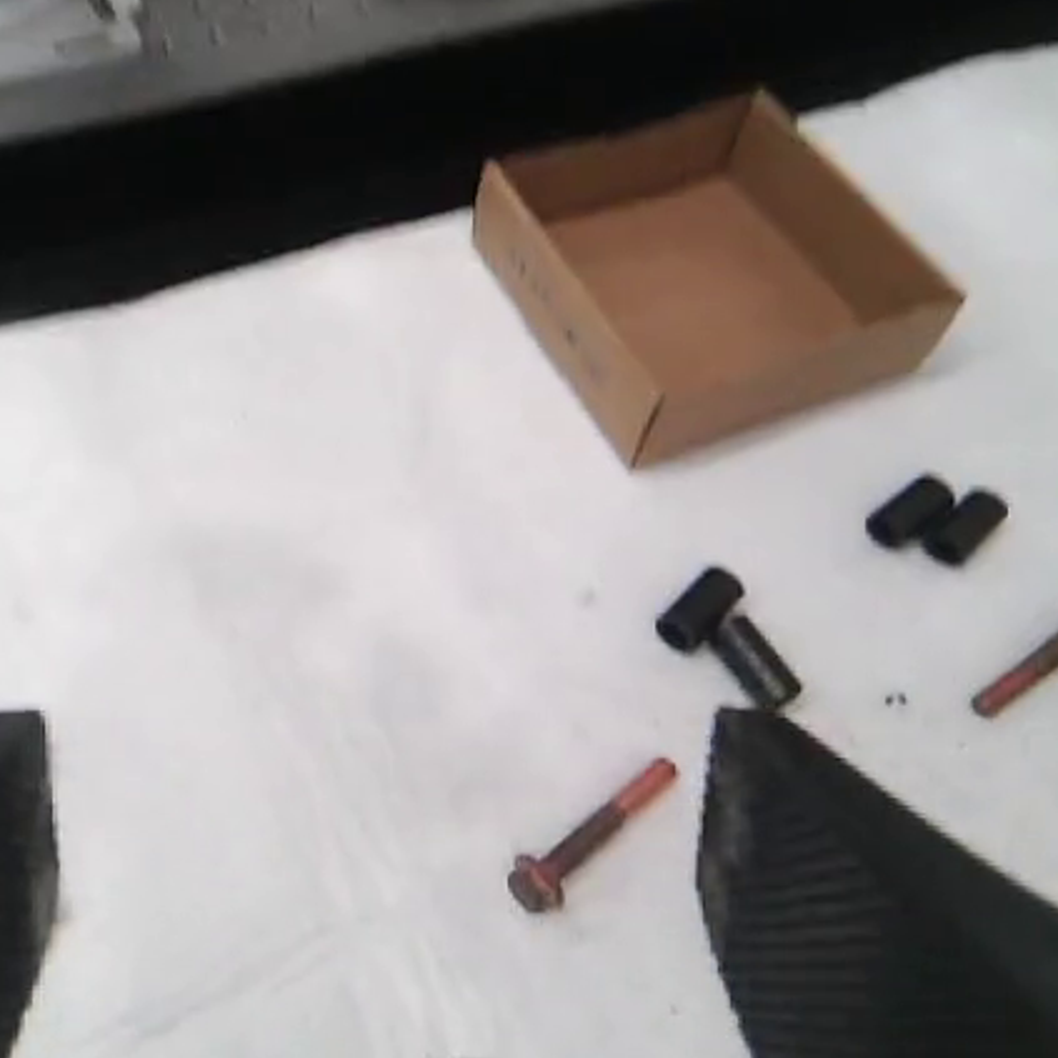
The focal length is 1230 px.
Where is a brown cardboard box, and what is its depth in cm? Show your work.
Position in the image: (706, 278)
Edge pixels: (533, 327), (875, 205)
Span in the image = √((875 - 533)² + (327 - 205)²) = 363 px
Real span ≈ 15.1 cm
Distance = focal length × real span / span in the image = 1230 × 15.1 / 363 = 51.2 cm
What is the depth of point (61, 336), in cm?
50.9
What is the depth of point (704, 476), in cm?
48.6
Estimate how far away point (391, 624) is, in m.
0.442
